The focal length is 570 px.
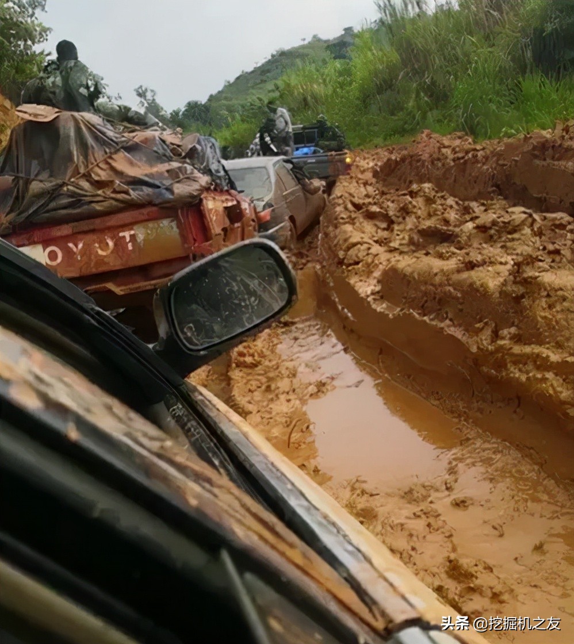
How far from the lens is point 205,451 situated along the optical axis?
4.00 ft

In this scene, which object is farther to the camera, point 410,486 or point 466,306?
point 466,306

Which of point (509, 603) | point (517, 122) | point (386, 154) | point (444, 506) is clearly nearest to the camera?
point (509, 603)

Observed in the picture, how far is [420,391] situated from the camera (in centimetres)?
417

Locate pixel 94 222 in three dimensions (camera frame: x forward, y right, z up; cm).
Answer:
(389, -132, 68)

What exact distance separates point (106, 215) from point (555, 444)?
10.4 feet

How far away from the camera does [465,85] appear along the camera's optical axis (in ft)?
35.1

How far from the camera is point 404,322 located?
4418 millimetres

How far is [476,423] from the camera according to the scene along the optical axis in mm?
3633

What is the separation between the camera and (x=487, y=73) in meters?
10.7

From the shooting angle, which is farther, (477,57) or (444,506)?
(477,57)

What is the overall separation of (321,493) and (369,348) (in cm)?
366

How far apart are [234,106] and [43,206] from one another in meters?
26.7

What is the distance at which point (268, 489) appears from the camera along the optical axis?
115 cm

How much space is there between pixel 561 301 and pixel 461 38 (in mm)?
11703

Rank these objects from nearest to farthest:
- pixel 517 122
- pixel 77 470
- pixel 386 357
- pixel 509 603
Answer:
1. pixel 77 470
2. pixel 509 603
3. pixel 386 357
4. pixel 517 122

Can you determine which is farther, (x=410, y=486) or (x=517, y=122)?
(x=517, y=122)

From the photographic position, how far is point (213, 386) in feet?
15.3

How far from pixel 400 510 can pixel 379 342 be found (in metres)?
1.92

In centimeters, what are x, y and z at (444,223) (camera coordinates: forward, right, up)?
(498, 138, 86)

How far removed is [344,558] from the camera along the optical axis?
998 mm

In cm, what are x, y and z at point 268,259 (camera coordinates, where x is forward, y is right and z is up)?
(144, -5, 16)

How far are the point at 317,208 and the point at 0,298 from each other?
7.39m
